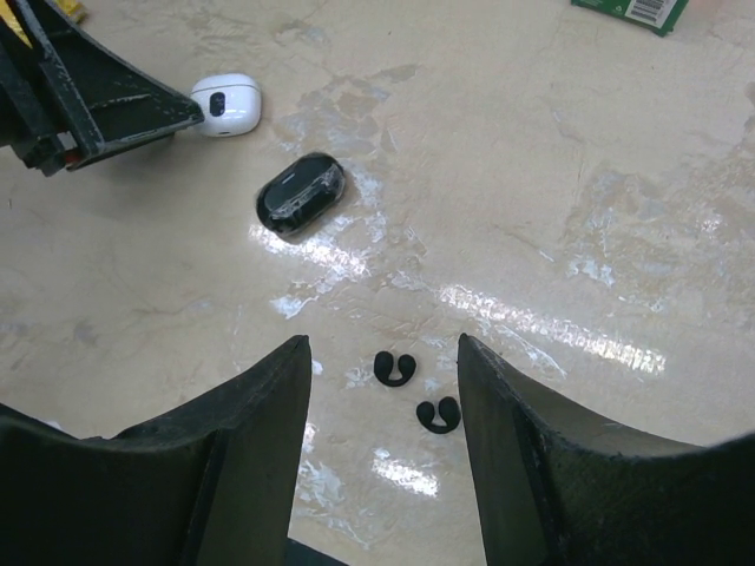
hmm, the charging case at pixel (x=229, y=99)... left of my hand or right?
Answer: left
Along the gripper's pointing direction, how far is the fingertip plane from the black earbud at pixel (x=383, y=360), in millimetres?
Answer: 75
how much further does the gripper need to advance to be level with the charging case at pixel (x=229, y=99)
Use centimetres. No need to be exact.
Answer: 24
